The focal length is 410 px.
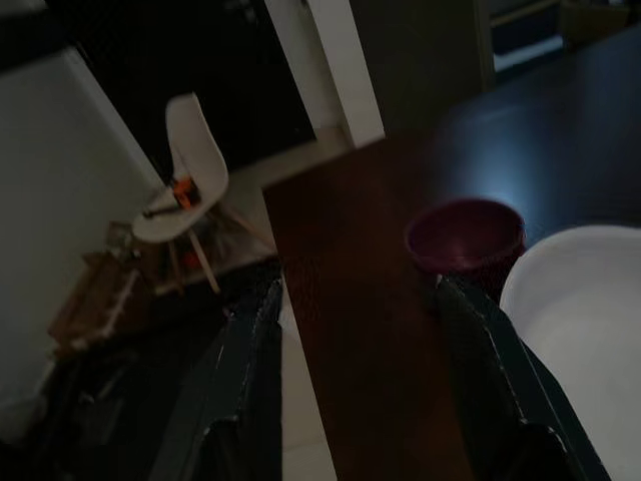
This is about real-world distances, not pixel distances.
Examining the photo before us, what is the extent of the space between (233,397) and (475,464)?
49mm

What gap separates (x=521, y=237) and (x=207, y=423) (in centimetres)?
27.9

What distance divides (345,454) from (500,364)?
0.774 ft

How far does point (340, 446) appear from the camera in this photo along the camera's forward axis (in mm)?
282

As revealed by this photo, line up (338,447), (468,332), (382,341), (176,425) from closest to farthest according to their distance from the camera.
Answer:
(176,425) < (468,332) < (338,447) < (382,341)

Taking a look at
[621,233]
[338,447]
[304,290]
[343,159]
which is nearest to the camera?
[621,233]

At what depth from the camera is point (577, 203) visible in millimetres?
391

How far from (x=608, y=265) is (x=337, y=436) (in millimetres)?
199

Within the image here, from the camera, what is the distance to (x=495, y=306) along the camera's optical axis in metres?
0.087

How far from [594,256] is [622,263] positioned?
0.013m

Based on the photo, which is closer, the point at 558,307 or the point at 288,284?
the point at 558,307

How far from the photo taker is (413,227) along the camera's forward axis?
35.5 centimetres

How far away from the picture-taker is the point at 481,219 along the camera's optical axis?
35.8 centimetres

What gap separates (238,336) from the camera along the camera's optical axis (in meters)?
0.080

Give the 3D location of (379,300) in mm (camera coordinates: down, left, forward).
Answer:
(54, -49, 381)

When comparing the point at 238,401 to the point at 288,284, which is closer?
the point at 238,401

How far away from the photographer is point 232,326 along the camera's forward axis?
0.083 meters

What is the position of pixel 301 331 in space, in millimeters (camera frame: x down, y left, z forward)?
(82, 22, 379)

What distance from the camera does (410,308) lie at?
0.362 meters

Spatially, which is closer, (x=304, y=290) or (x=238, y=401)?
(x=238, y=401)

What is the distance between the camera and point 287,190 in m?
0.623

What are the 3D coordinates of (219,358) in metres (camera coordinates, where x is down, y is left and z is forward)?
(0.021, 0.019, 0.075)
